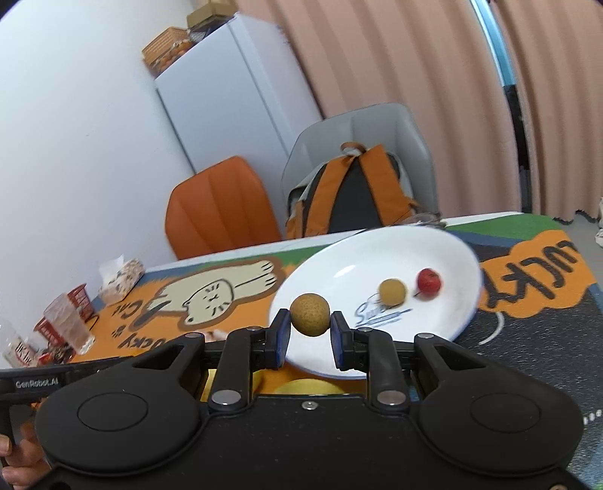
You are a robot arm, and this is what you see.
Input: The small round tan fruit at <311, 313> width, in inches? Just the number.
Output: 0.7
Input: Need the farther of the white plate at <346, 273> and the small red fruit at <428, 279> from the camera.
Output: white plate
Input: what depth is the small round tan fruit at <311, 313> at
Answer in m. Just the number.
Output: 0.118
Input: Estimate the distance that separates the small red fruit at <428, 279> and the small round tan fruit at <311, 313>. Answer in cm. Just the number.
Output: 16.9
